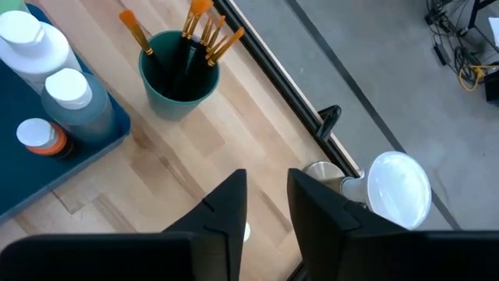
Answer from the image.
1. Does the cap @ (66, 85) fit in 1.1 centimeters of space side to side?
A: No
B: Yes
A
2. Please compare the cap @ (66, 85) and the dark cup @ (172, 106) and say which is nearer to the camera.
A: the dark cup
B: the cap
B
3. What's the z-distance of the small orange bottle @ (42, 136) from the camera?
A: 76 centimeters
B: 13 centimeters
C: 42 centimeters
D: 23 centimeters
D
